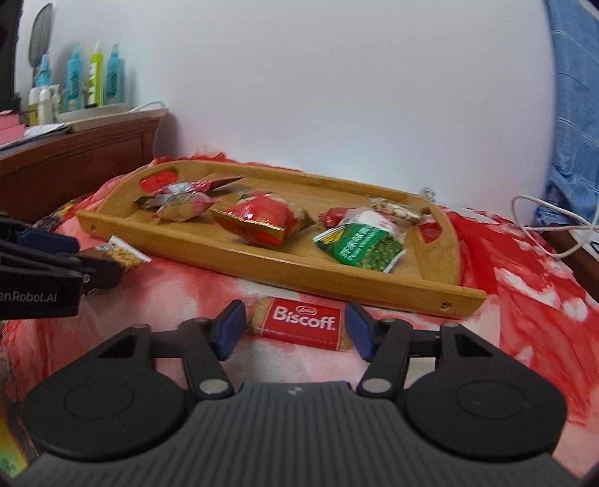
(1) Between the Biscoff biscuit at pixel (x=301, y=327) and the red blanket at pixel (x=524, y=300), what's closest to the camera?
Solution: The Biscoff biscuit.
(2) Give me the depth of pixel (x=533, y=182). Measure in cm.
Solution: Approximately 47.2 centimeters.
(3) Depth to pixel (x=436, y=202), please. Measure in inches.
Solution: Approximately 22.1 inches.
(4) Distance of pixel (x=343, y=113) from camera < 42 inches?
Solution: Yes.
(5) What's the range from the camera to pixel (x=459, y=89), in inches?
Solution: Approximately 17.6 inches.
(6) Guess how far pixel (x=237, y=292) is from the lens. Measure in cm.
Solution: Approximately 19.1 centimeters.
